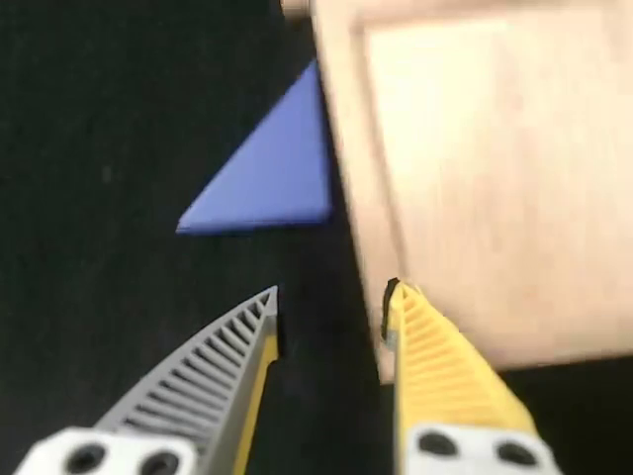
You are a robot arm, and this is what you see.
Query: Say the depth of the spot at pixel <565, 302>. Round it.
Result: 5 inches
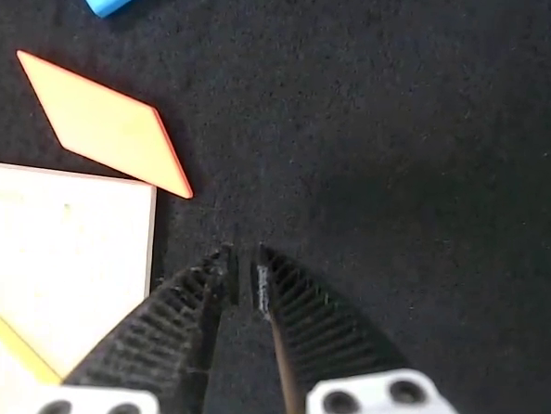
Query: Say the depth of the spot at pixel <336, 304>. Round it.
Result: 4 inches
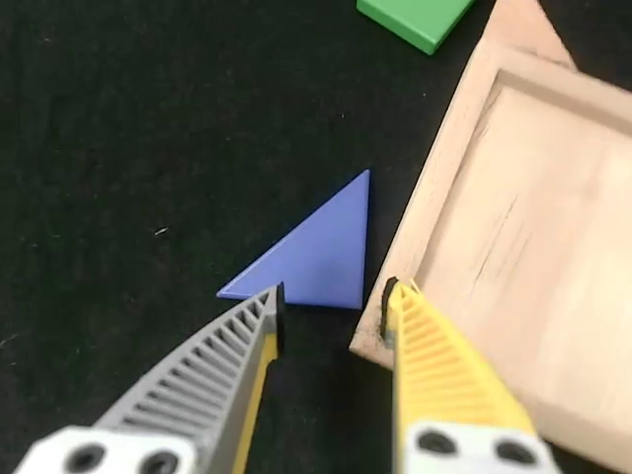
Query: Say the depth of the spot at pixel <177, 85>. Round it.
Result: 7 inches
